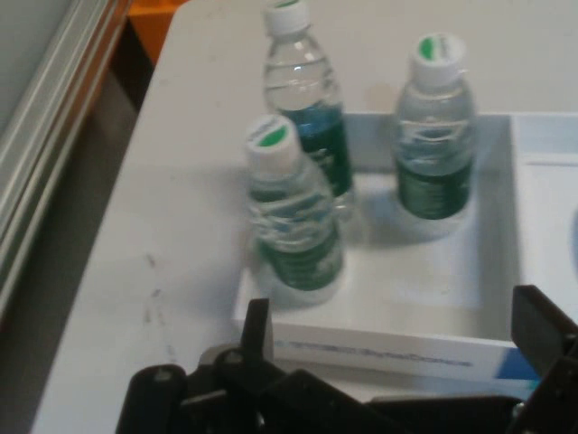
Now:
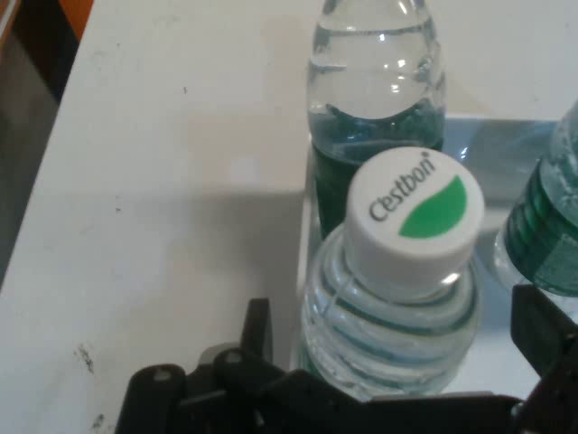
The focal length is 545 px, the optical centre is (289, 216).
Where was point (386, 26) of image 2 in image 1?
[300, 62]
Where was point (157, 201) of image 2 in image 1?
[196, 173]
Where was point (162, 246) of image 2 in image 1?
[197, 200]
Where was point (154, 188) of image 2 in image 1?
[195, 166]
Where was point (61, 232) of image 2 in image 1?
[137, 192]
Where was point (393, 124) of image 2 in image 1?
[305, 113]
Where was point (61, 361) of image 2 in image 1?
[135, 264]
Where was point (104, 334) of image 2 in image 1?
[160, 250]
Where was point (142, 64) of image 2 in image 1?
[192, 87]
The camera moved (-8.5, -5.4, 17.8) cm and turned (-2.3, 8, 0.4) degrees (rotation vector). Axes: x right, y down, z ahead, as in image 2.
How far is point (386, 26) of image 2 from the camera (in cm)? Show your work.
Match in image 1: (300, 62)
Lens distortion: small
Corrected for the turn = (300, 62) rotated by (2.3, -8, -0.4) degrees = (222, 37)
Disparity in x = 222 - 386 = -164 px
Pixels from centre = 222 - 289 = -67 px
Depth = (focal length * move right - pixels from centre * move ahead) / disparity = (545 * (-8.5) - (-67) * 17.8) / (-164) = (-4632.5 - (-1192.6)) / (-164) = -3439.9 / (-164) = 21.0 cm
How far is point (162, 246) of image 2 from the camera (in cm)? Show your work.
Match in image 1: (197, 200)
Lens distortion: small
Corrected for the turn = (197, 200) rotated by (2.3, -8, -0.4) degrees = (116, 178)
Disparity in y = 178 - 246 = -68 px
Pixels from centre = 178 - 216 = -38 px
Depth = (focal length * move down - pixels from centre * move ahead) / disparity = (545 * (-5.4) - (-38) * 17.8) / (-68) = (-2943 - (-676.4)) / (-68) = -2266.6 / (-68) = 33.3 cm
